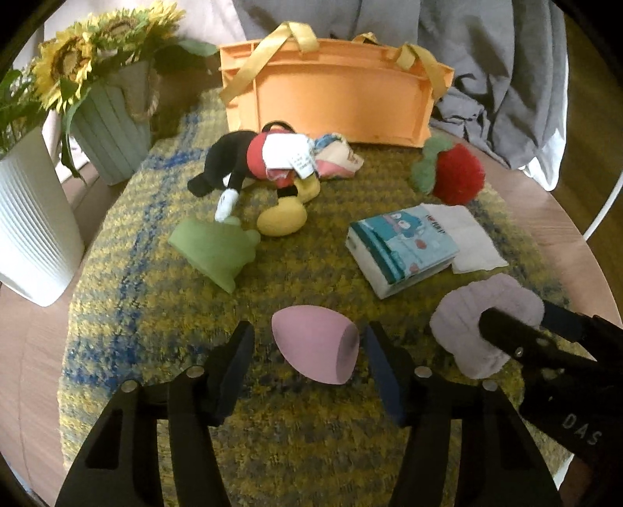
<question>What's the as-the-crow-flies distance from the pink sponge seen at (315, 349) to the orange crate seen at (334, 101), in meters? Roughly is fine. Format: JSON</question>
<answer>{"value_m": 0.27}</answer>
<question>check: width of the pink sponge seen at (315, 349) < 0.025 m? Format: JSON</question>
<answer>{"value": false}</answer>
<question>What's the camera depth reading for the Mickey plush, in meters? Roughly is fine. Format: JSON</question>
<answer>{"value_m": 0.16}</answer>
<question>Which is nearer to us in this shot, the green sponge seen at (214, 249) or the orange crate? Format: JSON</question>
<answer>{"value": "green sponge"}</answer>
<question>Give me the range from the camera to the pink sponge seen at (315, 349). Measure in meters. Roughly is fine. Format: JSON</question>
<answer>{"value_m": 0.11}</answer>
